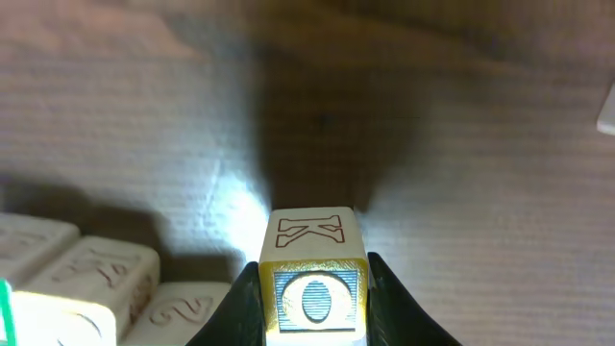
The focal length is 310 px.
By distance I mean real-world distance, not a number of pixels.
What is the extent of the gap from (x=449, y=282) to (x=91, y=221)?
13.8 centimetres

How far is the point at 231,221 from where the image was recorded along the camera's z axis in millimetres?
114

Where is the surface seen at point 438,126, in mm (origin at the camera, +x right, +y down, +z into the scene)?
(43, -15, 100)

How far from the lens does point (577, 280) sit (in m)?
0.118

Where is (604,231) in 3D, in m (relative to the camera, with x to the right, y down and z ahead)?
(0.108, 0.021, 0.111)

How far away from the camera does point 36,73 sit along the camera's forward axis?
3.86 inches

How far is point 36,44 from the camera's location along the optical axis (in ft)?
0.312

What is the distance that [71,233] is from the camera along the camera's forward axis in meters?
0.113

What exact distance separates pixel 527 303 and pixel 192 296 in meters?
0.131

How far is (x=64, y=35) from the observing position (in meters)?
0.094

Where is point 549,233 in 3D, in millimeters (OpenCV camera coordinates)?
(89, 22, 112)

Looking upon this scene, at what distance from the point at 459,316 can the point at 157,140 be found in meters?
0.134

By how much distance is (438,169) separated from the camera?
105 millimetres

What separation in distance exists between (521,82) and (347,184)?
0.062m

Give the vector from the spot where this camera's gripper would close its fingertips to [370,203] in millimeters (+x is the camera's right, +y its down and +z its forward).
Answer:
(23, -24, 15)

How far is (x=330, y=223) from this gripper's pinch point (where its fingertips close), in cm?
2.1

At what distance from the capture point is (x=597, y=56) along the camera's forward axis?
0.300 feet

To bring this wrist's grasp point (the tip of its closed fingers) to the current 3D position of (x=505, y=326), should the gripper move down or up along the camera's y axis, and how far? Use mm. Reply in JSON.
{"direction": "down", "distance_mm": 29}

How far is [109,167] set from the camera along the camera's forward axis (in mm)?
108

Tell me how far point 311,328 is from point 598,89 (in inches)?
4.46

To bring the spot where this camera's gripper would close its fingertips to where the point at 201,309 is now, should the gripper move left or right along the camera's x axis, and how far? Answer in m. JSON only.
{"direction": "left", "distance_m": 0.037}

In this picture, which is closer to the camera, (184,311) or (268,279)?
(268,279)

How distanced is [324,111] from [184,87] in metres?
0.045

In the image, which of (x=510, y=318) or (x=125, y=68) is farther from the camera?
(x=510, y=318)

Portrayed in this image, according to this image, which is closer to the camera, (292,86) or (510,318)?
(292,86)
